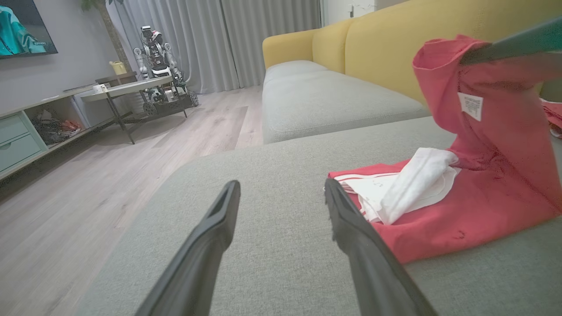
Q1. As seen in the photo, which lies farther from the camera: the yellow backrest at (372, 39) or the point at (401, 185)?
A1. the yellow backrest at (372, 39)

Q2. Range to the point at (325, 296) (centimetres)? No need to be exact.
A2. 20 cm

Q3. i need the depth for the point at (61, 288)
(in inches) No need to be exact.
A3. 26 in

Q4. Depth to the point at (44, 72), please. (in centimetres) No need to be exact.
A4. 182 cm

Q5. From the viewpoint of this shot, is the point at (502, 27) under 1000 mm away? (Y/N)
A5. Y

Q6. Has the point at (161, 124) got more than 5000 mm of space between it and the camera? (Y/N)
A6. N

